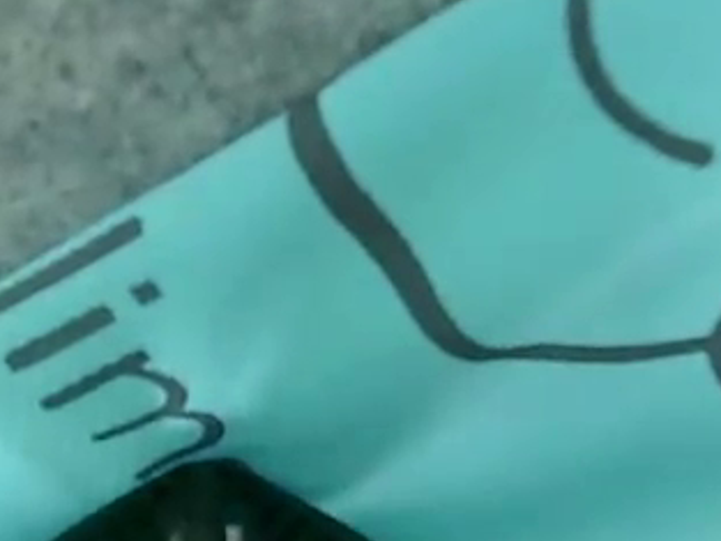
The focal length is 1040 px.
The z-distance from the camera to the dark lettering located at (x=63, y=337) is 11.1 cm.
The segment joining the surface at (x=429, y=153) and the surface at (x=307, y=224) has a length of 1.4 cm.
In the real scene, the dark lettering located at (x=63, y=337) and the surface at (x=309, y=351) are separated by 2.7 cm, point to point.
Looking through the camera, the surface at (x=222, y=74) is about 10.4 cm away.
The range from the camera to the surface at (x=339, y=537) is 11.1 cm.
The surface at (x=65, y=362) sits 11.1 cm from the camera.
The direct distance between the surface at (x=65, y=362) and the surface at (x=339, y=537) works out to 3.5 cm.
